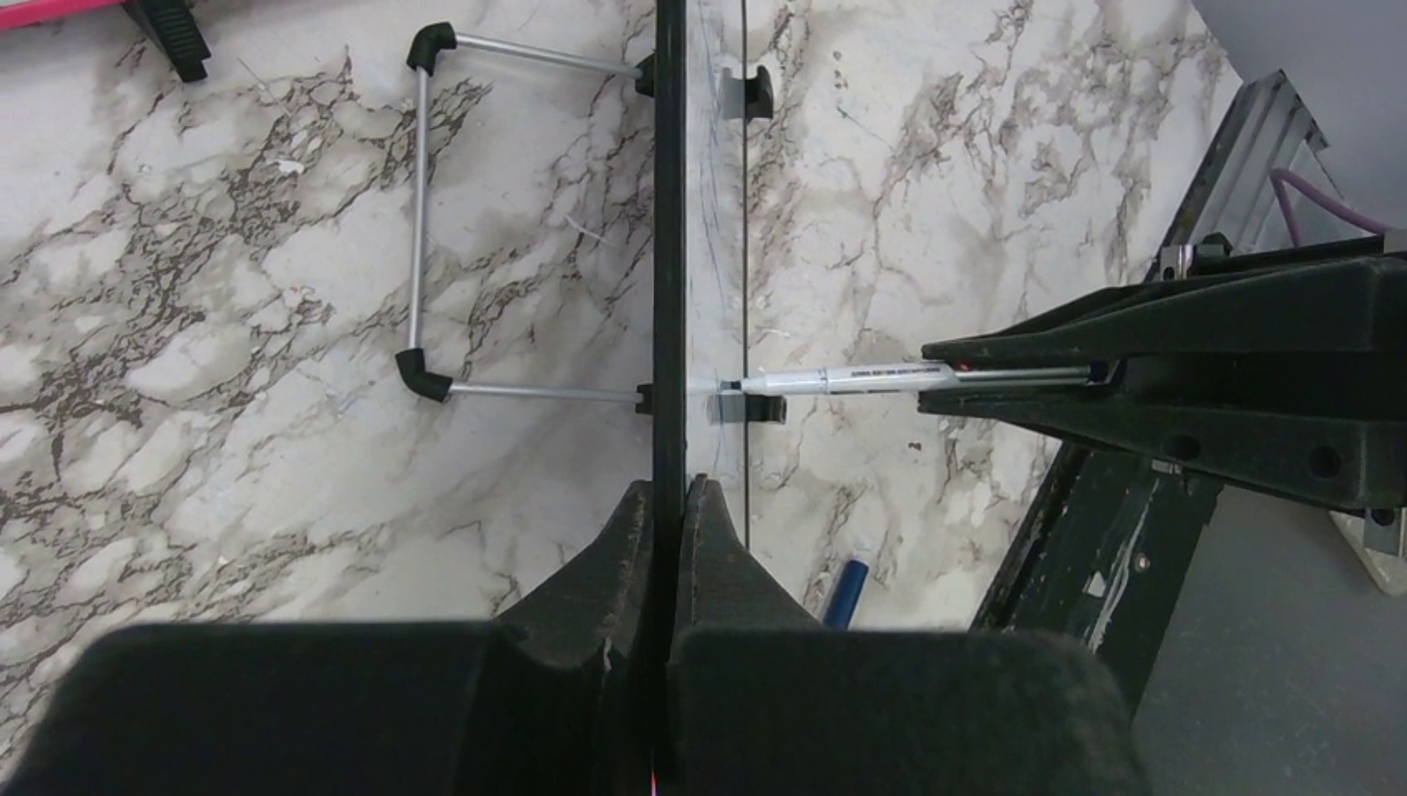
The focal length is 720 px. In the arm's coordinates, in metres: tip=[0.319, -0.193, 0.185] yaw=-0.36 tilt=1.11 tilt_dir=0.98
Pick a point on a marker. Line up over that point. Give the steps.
Marker: pixel (911, 377)
Where the gripper would land: (518, 520)
Offset right in the image ≈ 0.105 m
Offset up in the image ≈ 0.045 m
Image right, in the arm's axes = (cos(yaw), sin(yaw)) = (cos(-0.36), sin(-0.36)) = (0.936, -0.352)
Image up, in the arm's axes = (-sin(yaw), cos(yaw)) = (0.352, 0.936)
Move = offset right × image right + offset up × image up = 0.105 × (0.936, -0.352) + 0.045 × (0.352, 0.936) = (0.114, 0.005) m
Target = tip + move = (0.319, -0.193) + (0.114, 0.005) = (0.433, -0.188) m
Length of the move = √(0.114² + 0.005²) = 0.114 m
Lined up before moving (within 0.02 m)? 0.114 ≥ 0.02, so no
